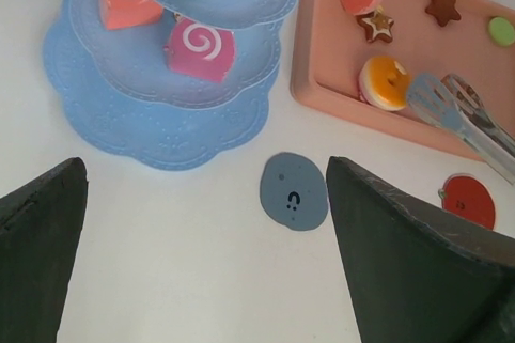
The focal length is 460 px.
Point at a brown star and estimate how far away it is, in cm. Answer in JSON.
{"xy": [440, 9], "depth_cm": 63.8}
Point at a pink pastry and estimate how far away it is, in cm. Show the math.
Pixel: (201, 44)
Edges: (168, 41), (234, 60)
Size in pixels = sqrt((234 - 168)^2 + (60 - 41)^2) = 69 px
True size ≈ 5.9 cm
Distance from the camera = focal length * true size / size in pixels = 460 * 5.9 / 69 = 39.3 cm
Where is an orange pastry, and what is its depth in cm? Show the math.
Pixel: (384, 79)
Edges: (358, 78), (407, 87)
Size in pixels = sqrt((407 - 358)^2 + (87 - 78)^2) = 50 px
True size ≈ 6.2 cm
Distance from the camera = focal length * true size / size in pixels = 460 * 6.2 / 50 = 57.0 cm
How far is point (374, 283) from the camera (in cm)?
10.7
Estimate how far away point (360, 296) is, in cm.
11.7
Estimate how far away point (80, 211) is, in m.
0.142
